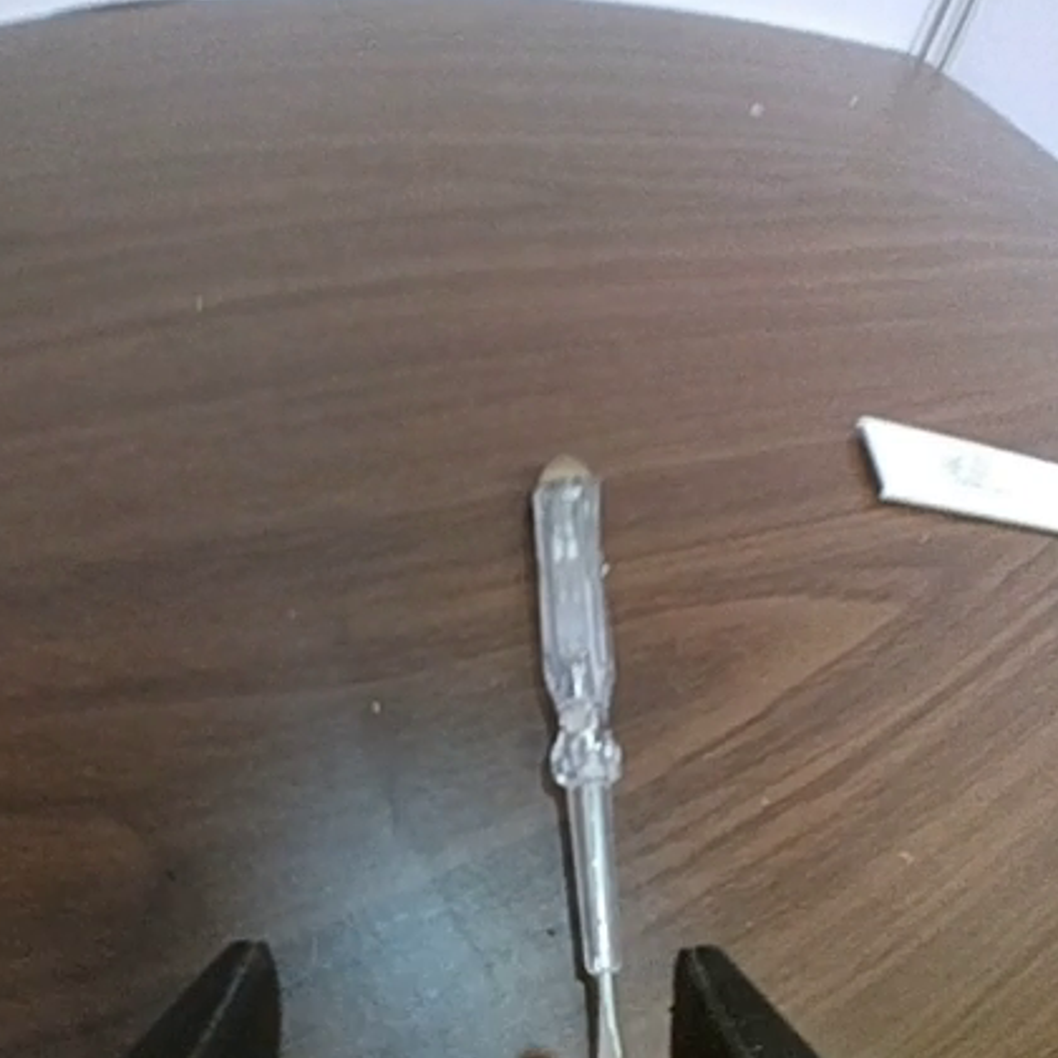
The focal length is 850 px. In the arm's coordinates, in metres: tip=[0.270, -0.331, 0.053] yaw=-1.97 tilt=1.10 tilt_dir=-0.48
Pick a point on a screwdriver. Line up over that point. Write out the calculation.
Screwdriver: pixel (585, 756)
Spot straight below the gripper: (428, 1024)
Gap right in the image ≈ 0.029 m
Gap up in the image ≈ 0.052 m
Image right, in the arm's axes = (cos(yaw), sin(yaw)) = (cos(-1.97), sin(-1.97)) = (-0.389, -0.921)
Image up, in the arm's axes = (-sin(yaw), cos(yaw)) = (0.921, -0.389)
Move = gap right · image right + gap up · image up = 0.029 · (-0.389, -0.921) + 0.052 · (0.921, -0.389) = (0.037, -0.047) m
Goal = tip + move = (0.270, -0.331) + (0.037, -0.047) = (0.307, -0.378) m
Length of the move = √(0.037² + (-0.047)²) = 0.060 m
Lined up already (within 0.02 m)? 0.060 ≥ 0.02, so no
